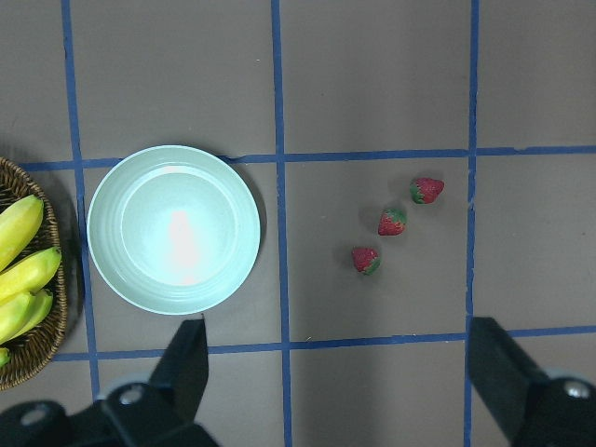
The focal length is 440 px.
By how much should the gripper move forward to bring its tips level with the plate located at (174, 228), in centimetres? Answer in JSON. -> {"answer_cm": 35.4}
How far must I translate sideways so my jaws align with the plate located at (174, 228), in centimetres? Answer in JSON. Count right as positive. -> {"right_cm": -17.5}
